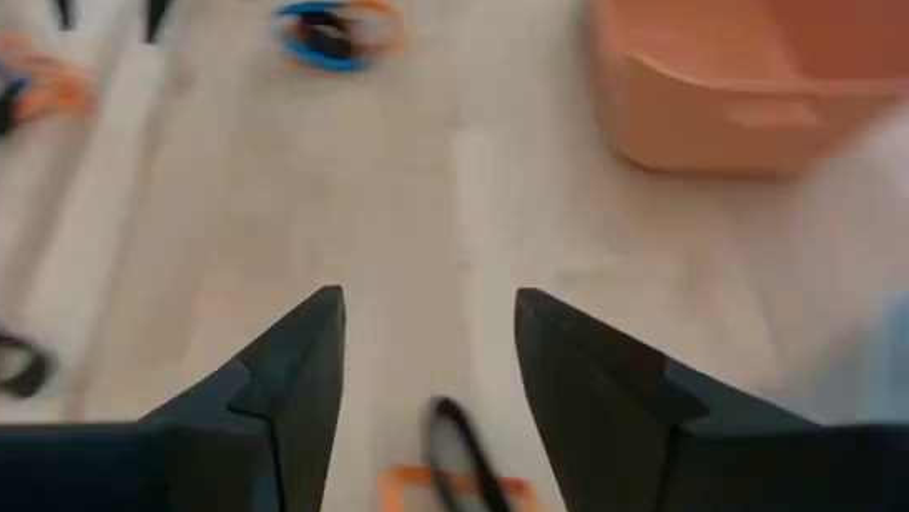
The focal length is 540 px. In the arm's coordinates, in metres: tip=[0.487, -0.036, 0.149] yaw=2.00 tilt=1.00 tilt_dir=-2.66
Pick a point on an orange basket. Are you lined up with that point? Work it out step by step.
Orange basket: pixel (751, 7)
Going straight down, the gripper lands at: (437, 469)
Offset right in the picture ≈ 0.236 m
Offset up in the picture ≈ 0.289 m
Picture right, in the arm's axes = (cos(yaw), sin(yaw)) = (cos(2.00), sin(2.00)) = (-0.416, 0.909)
Picture up, in the arm's axes = (-sin(yaw), cos(yaw)) = (-0.909, -0.416)
Move = offset right × picture right + offset up × picture up = 0.236 × (-0.416, 0.909) + 0.289 × (-0.909, -0.416) = (-0.361, 0.094) m
New position = tip + move = (0.487, -0.036) + (-0.361, 0.094) = (0.126, 0.058) m
Length of the move = √((-0.361)² + 0.094²) = 0.373 m
Lined up (within 0.02 m)? 0.373 ≥ 0.02, so no
